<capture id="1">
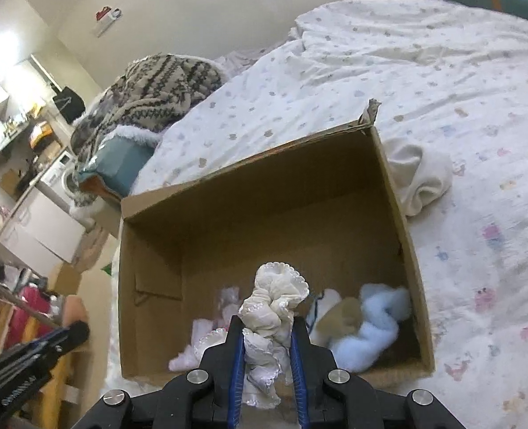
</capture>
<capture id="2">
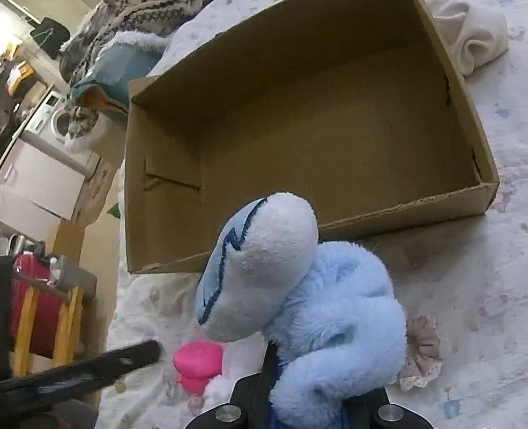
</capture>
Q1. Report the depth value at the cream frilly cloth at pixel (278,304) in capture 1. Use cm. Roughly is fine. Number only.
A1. 12

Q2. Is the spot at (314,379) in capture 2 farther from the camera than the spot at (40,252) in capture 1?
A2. Nope

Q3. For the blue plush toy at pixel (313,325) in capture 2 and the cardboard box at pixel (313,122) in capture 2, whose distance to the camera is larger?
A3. cardboard box

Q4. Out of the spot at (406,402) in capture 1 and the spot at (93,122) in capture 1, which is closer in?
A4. spot at (406,402) in capture 1

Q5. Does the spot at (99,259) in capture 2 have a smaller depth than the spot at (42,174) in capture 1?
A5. Yep

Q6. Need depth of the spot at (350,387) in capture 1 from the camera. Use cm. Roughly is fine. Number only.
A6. 6

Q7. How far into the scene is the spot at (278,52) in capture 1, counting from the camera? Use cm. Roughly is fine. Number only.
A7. 93

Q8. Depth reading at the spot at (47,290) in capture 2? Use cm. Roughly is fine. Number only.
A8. 133

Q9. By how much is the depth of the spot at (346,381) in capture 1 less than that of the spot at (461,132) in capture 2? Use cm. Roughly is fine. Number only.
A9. 16

